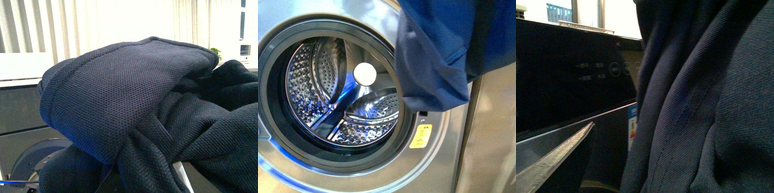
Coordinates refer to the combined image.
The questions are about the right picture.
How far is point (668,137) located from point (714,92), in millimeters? 30 millimeters.
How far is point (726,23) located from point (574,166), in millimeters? 94 millimeters.
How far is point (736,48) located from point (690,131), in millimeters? 41 millimeters.
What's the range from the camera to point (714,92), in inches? 2.9 inches.
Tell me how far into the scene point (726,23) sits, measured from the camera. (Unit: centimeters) 6.7 centimeters.
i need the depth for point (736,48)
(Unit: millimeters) 62 millimeters.
